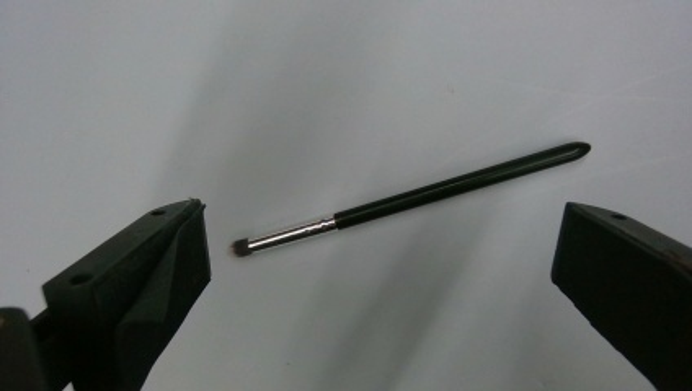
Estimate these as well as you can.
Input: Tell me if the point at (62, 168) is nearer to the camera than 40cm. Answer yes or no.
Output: Yes.
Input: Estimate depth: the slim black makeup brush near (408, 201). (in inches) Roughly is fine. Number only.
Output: 6
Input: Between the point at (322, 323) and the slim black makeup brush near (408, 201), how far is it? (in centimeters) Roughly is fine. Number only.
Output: 7
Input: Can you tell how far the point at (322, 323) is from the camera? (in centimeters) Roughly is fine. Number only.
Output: 16
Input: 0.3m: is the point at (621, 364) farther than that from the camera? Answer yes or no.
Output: No.
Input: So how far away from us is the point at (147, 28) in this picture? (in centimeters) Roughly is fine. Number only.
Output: 16
